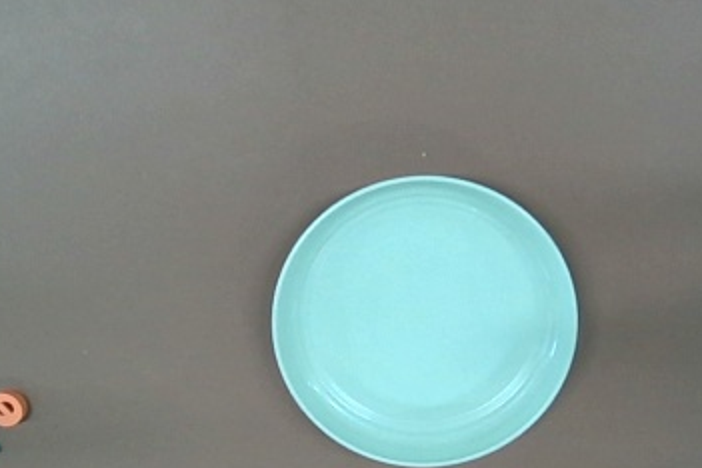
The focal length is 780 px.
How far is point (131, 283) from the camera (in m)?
0.522
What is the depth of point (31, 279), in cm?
52.2
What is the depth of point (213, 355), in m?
0.536
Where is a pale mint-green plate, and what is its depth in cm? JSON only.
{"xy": [427, 295], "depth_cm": 51.9}
